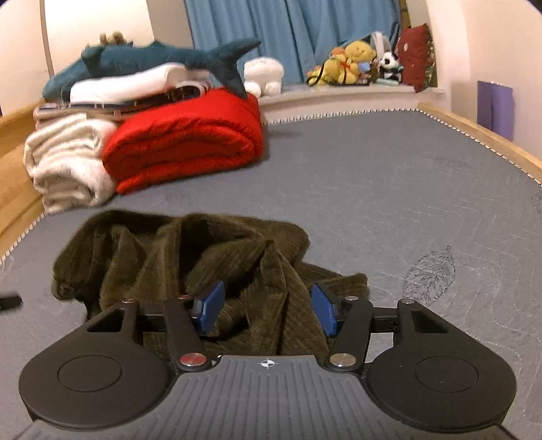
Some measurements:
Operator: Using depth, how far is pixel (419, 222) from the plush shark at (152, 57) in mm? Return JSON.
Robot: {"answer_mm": 1110}
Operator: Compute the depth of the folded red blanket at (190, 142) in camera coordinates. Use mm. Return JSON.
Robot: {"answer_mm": 772}
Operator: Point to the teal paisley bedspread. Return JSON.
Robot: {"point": null}
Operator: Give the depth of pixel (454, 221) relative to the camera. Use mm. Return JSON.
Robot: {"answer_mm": 400}
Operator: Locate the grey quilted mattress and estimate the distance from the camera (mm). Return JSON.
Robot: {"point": [389, 189], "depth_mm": 543}
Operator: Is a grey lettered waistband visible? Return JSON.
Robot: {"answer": false}
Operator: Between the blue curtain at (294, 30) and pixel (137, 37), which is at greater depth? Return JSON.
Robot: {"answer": "blue curtain at (294, 30)"}
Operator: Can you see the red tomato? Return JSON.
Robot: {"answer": false}
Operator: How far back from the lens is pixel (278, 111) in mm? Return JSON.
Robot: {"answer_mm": 1251}
